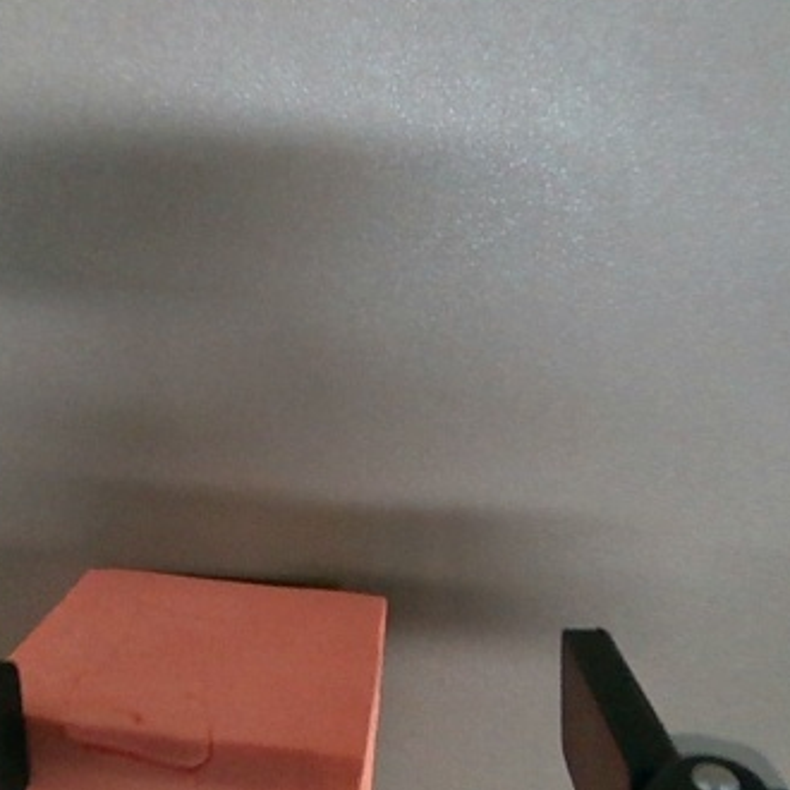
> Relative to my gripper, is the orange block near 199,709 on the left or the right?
Left for the orange block near 199,709.
